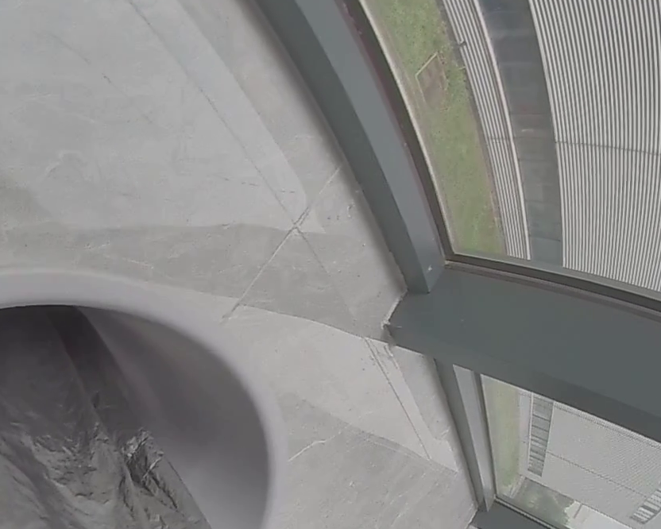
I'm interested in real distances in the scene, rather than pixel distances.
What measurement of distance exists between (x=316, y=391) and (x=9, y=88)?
0.491 metres

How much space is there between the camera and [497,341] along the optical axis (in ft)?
1.924

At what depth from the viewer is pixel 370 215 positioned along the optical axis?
590 mm

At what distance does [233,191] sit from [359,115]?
170 mm

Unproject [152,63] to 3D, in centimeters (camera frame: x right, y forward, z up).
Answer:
(-14.1, 33.5, 18.1)

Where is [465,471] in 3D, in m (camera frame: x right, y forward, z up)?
(0.466, 1.219, -0.634)

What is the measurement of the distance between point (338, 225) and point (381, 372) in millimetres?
277

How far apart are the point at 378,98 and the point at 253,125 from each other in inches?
6.29

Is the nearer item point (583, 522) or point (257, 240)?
point (257, 240)

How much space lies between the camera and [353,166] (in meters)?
0.541

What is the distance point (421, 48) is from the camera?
0.477 meters

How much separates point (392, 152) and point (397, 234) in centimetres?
11.8

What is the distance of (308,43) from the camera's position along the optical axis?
0.427 metres

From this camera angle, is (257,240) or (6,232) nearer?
(6,232)

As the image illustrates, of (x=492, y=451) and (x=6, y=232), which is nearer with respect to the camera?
(x=6, y=232)

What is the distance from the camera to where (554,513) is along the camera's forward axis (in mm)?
1389

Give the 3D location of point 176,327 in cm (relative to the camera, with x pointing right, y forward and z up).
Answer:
(-5.0, 12.9, -1.9)

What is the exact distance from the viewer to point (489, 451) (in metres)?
1.200

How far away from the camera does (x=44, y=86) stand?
0.270m

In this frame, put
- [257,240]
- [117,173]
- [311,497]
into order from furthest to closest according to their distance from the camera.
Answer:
[311,497]
[257,240]
[117,173]

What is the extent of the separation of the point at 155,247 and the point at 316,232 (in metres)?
0.210

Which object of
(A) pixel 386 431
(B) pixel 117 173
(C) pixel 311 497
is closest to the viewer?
(B) pixel 117 173

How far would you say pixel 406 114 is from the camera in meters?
0.537
